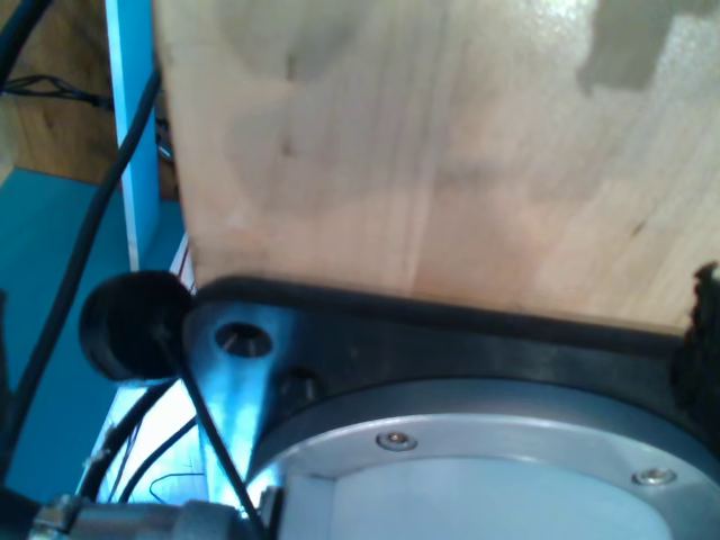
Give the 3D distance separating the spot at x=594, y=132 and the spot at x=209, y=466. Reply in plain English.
Measured in 3D, the distance from the spot at x=594, y=132 to the spot at x=209, y=466 is 12.3 cm.

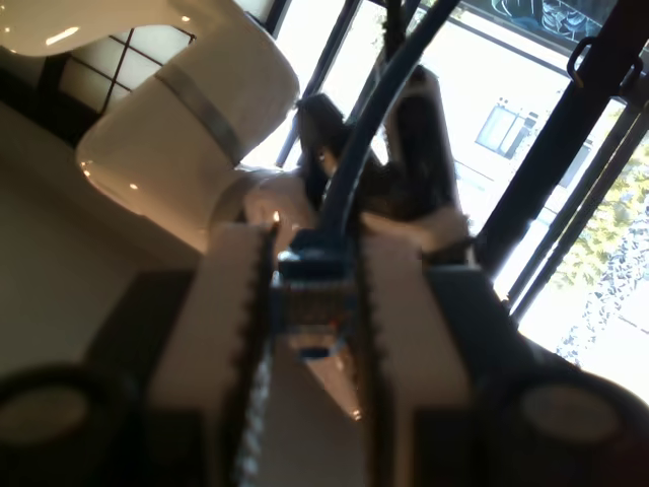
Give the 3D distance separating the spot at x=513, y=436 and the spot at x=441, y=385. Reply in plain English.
Measured in 3D, the distance from the spot at x=513, y=436 to the spot at x=441, y=385 is 1.1 cm.

